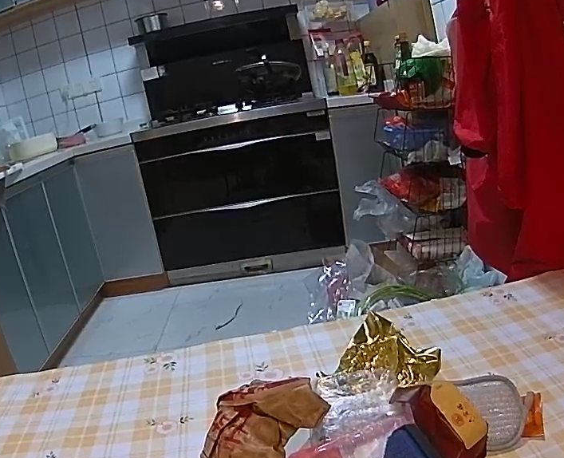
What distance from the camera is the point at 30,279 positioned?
1617 millimetres

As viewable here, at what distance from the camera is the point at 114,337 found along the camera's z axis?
6.364 feet

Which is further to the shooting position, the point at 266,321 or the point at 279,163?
the point at 279,163

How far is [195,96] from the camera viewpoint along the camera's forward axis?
2.544 meters

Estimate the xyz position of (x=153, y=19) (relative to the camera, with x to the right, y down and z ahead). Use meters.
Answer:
(-0.640, -1.151, 2.428)

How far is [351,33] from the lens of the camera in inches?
98.84

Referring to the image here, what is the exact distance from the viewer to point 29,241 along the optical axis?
165.3 cm

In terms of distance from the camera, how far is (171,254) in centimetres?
237.9

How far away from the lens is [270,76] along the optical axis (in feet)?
7.408

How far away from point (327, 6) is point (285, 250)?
133.6 centimetres

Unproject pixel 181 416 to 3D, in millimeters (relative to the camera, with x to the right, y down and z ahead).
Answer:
(-137, 263, 646)

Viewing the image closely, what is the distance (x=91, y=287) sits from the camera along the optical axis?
7.187 feet

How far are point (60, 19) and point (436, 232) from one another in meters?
2.333

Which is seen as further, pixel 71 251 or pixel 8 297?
pixel 71 251

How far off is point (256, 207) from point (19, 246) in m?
1.120

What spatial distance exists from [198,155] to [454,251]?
3.960 ft

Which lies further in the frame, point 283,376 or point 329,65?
point 329,65

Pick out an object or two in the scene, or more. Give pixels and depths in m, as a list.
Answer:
- table [107,422]: 0.642 m
- oven [238,199]: 2.315 m
- red apron [538,95]: 0.811 m
